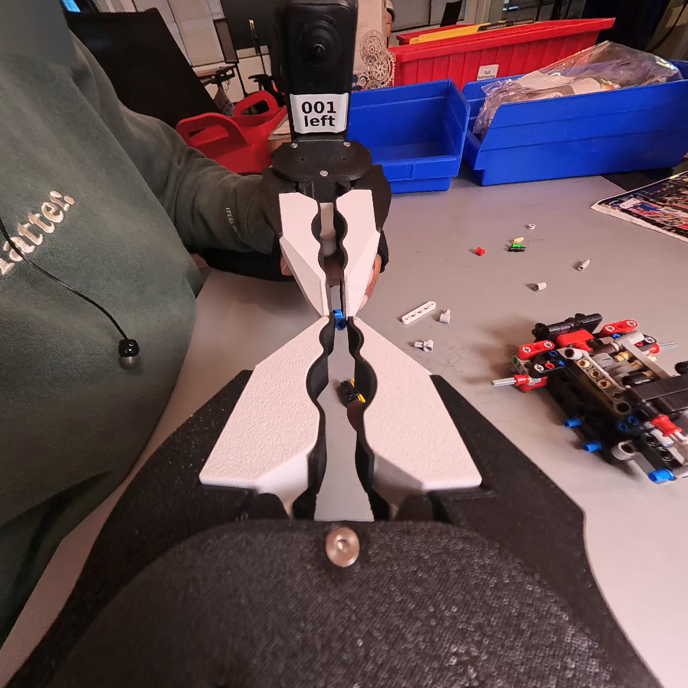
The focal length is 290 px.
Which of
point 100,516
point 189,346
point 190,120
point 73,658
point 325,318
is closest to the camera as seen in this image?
point 73,658

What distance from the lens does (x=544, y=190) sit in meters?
0.42

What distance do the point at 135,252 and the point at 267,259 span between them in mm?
137

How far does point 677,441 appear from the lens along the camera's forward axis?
133 millimetres

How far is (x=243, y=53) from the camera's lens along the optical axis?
4.28 m

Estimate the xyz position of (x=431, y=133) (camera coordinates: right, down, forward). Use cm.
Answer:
(18.4, -43.9, 60.4)

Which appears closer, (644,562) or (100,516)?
(644,562)

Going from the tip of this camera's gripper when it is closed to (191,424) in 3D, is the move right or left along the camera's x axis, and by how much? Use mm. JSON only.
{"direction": "left", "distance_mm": 40}

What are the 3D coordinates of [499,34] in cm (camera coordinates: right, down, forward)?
(38.7, -77.0, 71.9)

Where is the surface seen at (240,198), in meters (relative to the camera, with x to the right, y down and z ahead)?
(-0.114, -0.159, 0.316)

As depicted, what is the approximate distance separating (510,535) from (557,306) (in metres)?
0.27

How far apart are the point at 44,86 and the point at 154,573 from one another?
0.32 metres

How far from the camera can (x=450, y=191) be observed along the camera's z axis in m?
0.46

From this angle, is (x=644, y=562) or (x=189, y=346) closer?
(x=644, y=562)

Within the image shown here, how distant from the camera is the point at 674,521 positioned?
0.15 metres

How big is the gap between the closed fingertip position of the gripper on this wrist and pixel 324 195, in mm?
111

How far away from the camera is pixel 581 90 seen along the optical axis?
0.38 metres

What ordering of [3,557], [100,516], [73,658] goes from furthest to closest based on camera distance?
[100,516] > [3,557] > [73,658]

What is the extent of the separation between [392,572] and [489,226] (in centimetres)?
41.3

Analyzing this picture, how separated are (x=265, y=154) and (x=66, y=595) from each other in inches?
36.91

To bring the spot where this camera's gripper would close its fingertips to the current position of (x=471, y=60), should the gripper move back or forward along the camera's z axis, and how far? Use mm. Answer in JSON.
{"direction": "forward", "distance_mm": 446}

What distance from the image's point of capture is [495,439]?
0.240 feet

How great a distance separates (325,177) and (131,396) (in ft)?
0.69

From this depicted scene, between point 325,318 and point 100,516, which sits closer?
point 325,318

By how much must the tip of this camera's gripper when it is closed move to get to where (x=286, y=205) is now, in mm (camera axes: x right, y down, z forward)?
(-38, -78, 39)

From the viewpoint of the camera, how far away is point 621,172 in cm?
42.6

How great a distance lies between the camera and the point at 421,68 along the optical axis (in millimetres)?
610
